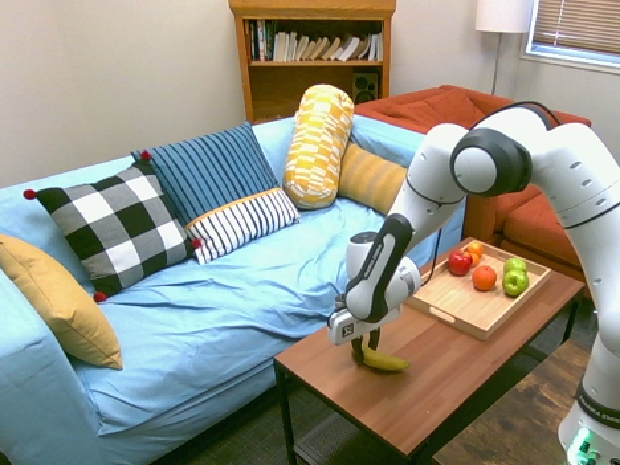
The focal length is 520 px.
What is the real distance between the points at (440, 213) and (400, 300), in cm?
21.4
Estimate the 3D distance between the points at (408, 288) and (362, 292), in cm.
11.0
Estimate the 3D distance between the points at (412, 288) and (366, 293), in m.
0.122
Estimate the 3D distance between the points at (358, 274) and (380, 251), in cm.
16.6
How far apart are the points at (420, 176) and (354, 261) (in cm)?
27.9
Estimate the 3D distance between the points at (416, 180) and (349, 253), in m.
0.265
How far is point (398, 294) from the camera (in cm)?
106.8
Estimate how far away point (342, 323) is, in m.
1.196
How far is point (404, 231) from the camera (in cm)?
95.0
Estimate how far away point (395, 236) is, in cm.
96.4
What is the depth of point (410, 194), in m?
0.948
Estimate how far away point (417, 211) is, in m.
0.945
